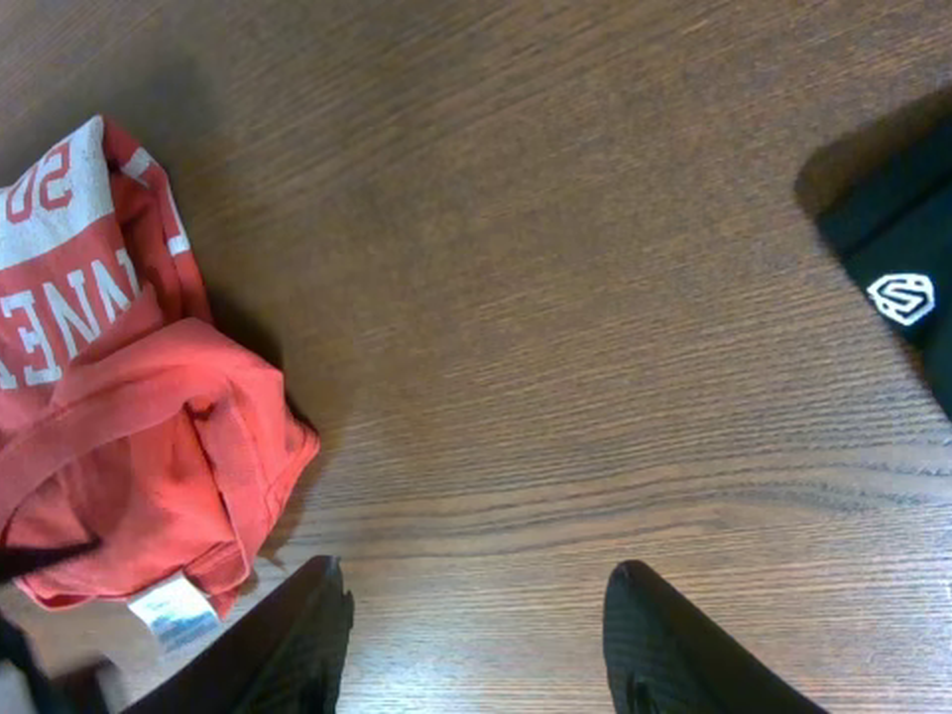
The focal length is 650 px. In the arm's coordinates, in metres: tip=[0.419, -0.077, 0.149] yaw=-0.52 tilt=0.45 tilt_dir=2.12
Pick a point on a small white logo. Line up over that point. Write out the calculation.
Small white logo: pixel (901, 294)
Where the gripper would land: (642, 366)
Gap right in the picture ≈ 0.076 m
Gap up in the picture ≈ 0.032 m
Picture right, in the arm's axes = (cos(yaw), sin(yaw)) = (cos(-0.52), sin(-0.52)) = (0.868, -0.497)
Picture up, in the arm's axes = (-sin(yaw), cos(yaw)) = (0.497, 0.868)
Move = gap right · picture right + gap up · picture up = 0.076 · (0.868, -0.497) + 0.032 · (0.497, 0.868) = (0.082, -0.010) m
Goal = tip + move = (0.419, -0.077) + (0.082, -0.010) = (0.501, -0.087) m
Length of the move = √(0.082² + (-0.010)²) = 0.083 m
Lined up before the move (within 0.02 m)? 0.083 ≥ 0.02, so no
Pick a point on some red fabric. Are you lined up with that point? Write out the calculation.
Red fabric: pixel (137, 447)
Where the gripper would land: (642, 366)
Gap right in the picture ≈ -0.203 m
Gap up in the picture ≈ -0.046 m
Picture right, in the arm's axes = (cos(yaw), sin(yaw)) = (cos(-0.52), sin(-0.52)) = (0.868, -0.497)
Picture up, in the arm's axes = (-sin(yaw), cos(yaw)) = (0.497, 0.868)
Move = gap right · picture right + gap up · picture up = -0.203 · (0.868, -0.497) + (-0.046) · (0.497, 0.868) = (-0.199, 0.061) m
Goal = tip + move = (0.419, -0.077) + (-0.199, 0.061) = (0.220, -0.016) m
Length of the move = √((-0.199)² + 0.061²) = 0.208 m
Lined up (within 0.02 m)? 0.208 ≥ 0.02, so no
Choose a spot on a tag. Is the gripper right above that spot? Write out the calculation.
Tag: pixel (173, 611)
Where the gripper would land: (642, 366)
Gap right in the picture ≈ -0.212 m
Gap up in the picture ≈ -0.139 m
Picture right, in the arm's axes = (cos(yaw), sin(yaw)) = (cos(-0.52), sin(-0.52)) = (0.868, -0.497)
Picture up, in the arm's axes = (-sin(yaw), cos(yaw)) = (0.497, 0.868)
Move = gap right · picture right + gap up · picture up = -0.212 · (0.868, -0.497) + (-0.139) · (0.497, 0.868) = (-0.253, -0.015) m
Goal = tip + move = (0.419, -0.077) + (-0.253, -0.015) = (0.166, -0.092) m
Length of the move = √((-0.253)² + (-0.015)²) = 0.253 m
Lined up (within 0.02 m)? 0.253 ≥ 0.02, so no
